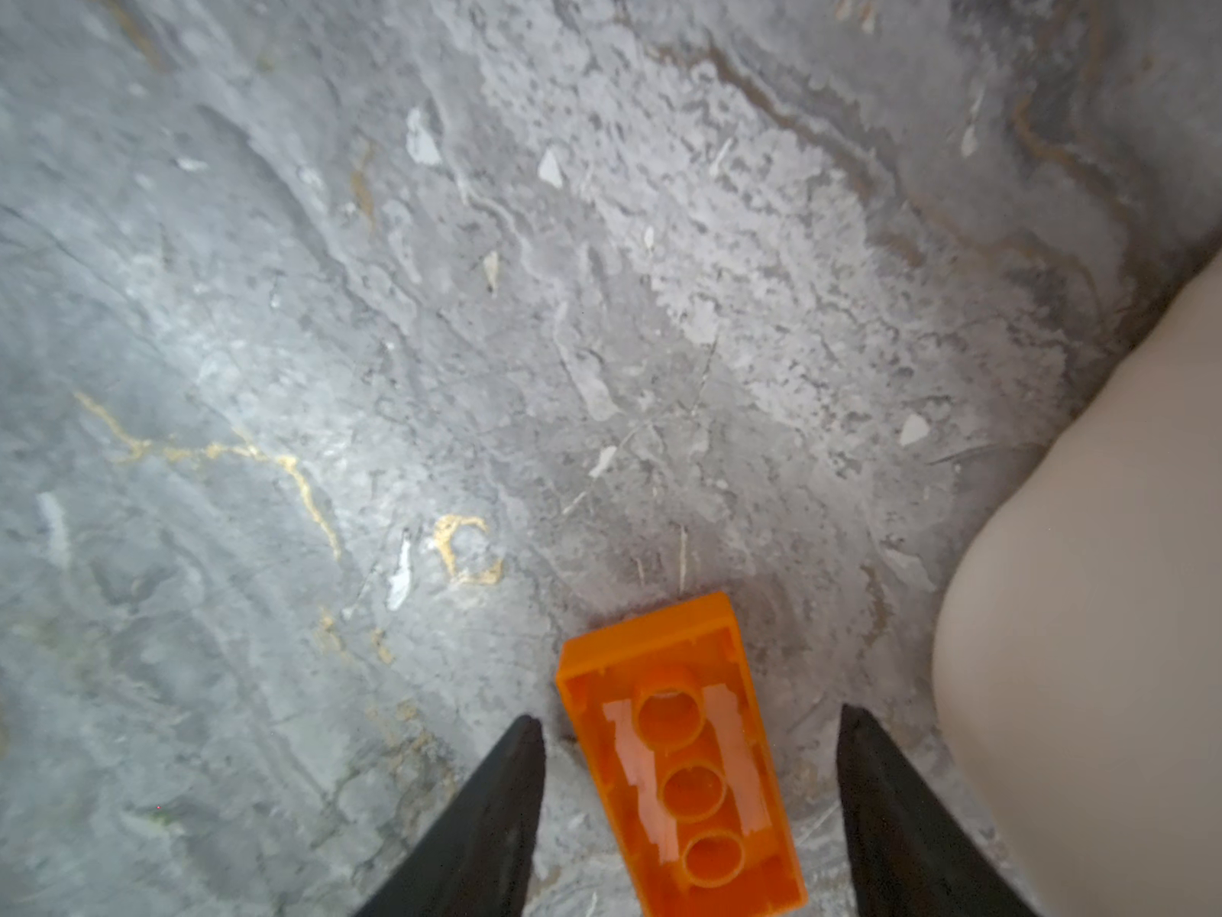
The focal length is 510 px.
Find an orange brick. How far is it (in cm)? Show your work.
Location: (655, 689)
Endpoints: (601, 797), (768, 746)
Apparent size = sqrt((768 - 601)^2 + (797 - 746)^2) = 175 px
True size ≈ 3.2 cm
Distance = focal length * true size / apparent size = 510 * 3.2 / 175 = 9.3 cm
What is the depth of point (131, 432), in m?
0.08
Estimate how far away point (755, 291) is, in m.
0.09
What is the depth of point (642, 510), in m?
0.10
